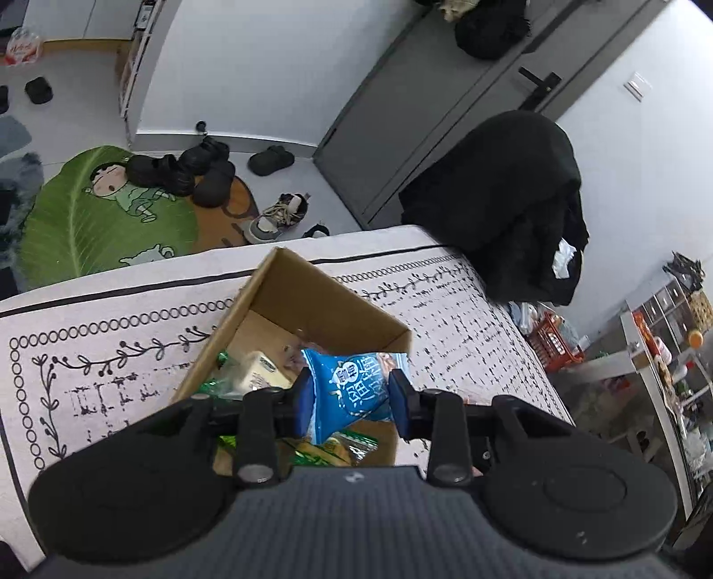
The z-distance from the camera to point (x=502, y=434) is 7.5 centimeters.
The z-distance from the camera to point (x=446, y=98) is 104.8 centimeters.
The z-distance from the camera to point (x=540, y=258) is 63.6 centimeters.
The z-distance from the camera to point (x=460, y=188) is 60.3 centimeters.
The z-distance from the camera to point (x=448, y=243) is 63.2 centimeters.
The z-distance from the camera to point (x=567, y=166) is 48.4 centimeters.
